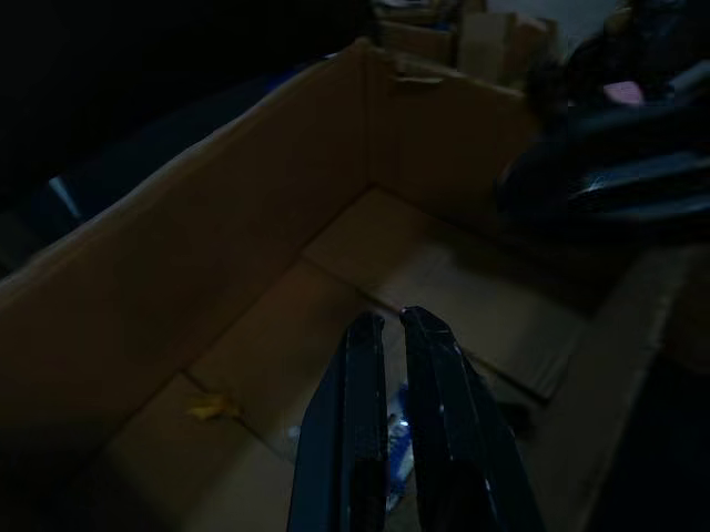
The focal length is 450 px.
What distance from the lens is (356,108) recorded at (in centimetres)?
37.1

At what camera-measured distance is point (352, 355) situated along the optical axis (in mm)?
83

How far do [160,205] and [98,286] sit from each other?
0.185ft

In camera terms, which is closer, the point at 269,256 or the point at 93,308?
the point at 93,308

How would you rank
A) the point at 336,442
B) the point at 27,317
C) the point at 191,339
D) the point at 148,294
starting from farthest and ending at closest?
the point at 191,339, the point at 148,294, the point at 27,317, the point at 336,442

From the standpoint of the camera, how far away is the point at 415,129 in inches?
14.45

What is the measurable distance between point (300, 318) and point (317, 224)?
3.69 inches

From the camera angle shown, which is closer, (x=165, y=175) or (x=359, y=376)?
(x=359, y=376)

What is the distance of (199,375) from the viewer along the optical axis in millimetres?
346

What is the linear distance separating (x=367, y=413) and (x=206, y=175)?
244 mm

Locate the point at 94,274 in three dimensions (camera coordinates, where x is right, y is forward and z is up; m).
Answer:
(-0.144, 0.244, -0.005)

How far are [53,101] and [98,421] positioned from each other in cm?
20.5

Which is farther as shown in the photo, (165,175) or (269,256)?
(269,256)

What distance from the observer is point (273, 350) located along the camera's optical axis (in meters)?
0.356

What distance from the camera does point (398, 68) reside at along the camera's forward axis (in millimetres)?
335

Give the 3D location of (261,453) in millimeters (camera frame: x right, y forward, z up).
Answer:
(-67, 309, -130)

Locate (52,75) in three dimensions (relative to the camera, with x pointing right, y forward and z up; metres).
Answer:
(-0.183, 0.266, 0.113)

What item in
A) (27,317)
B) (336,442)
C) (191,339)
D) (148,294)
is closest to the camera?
(336,442)

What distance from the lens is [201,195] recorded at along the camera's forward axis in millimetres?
282

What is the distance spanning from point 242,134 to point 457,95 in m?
0.157

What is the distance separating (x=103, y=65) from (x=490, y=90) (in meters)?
0.254

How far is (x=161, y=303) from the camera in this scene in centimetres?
29.5

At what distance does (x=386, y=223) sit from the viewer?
432mm
